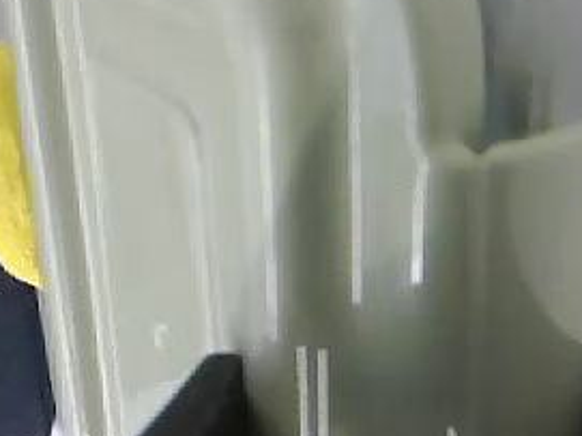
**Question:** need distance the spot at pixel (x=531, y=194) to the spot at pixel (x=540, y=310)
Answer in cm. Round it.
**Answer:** ~1 centimeter

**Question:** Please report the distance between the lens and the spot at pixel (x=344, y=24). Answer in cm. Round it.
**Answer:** ~9 centimeters

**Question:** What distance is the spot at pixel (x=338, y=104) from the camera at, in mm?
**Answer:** ~94 millimeters

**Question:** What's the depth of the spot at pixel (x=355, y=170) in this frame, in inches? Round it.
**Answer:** ~4 inches

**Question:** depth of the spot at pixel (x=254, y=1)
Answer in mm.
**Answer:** ~95 millimeters

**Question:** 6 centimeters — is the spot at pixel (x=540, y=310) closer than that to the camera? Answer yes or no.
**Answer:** no

